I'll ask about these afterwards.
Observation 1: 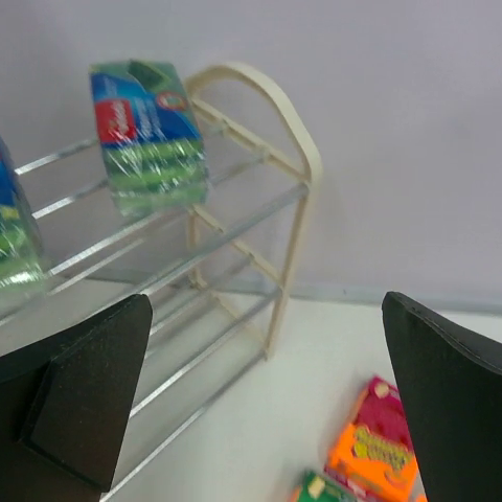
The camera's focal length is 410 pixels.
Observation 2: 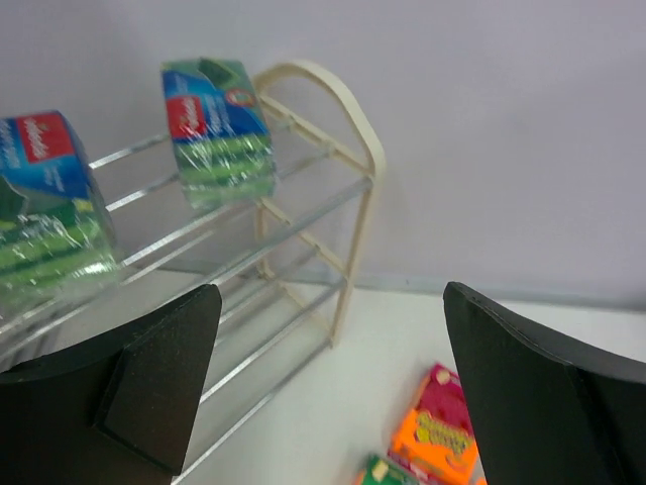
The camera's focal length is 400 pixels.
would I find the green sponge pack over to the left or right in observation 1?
left
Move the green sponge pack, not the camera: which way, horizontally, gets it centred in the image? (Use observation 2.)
right
